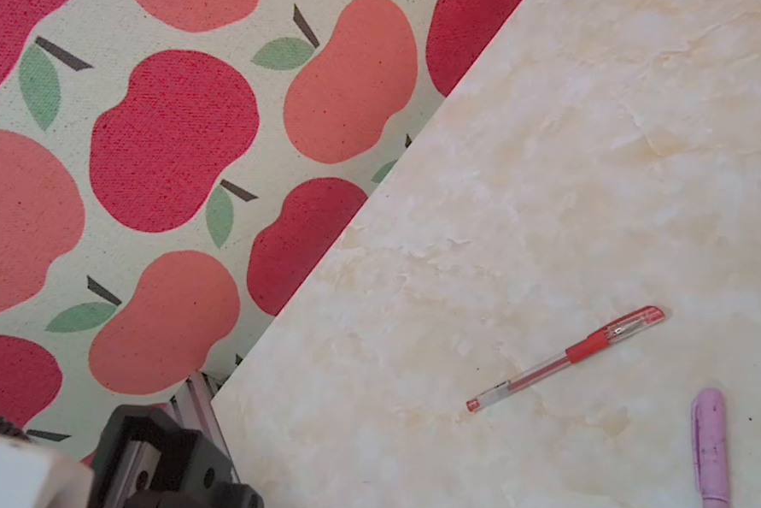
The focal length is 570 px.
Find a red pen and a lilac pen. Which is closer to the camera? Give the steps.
Red pen: at (649, 315), depth ≈ 38.4 cm
Lilac pen: at (711, 404), depth ≈ 33.0 cm
Depths: 33.0 < 38.4
Answer: lilac pen
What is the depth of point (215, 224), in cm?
64.3
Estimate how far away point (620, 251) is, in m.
0.42
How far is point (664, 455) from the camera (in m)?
0.34
